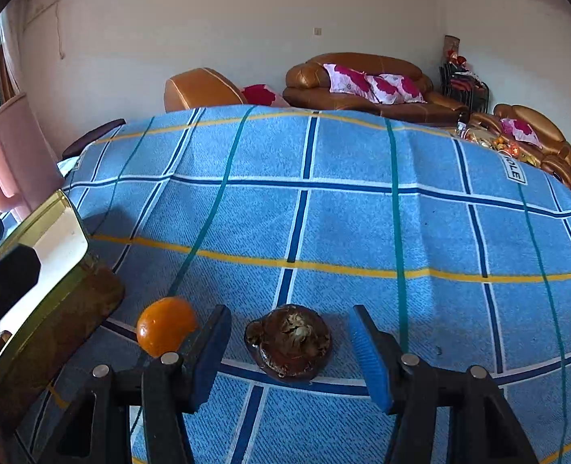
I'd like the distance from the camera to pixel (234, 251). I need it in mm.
184 millimetres

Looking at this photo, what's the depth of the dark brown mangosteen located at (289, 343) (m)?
0.110 metres

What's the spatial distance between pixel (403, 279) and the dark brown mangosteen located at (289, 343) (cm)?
9.2 centimetres

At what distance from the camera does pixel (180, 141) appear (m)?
0.264 metres

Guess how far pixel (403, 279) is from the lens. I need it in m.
0.153 metres

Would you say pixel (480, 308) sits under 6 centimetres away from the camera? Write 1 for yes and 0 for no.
0

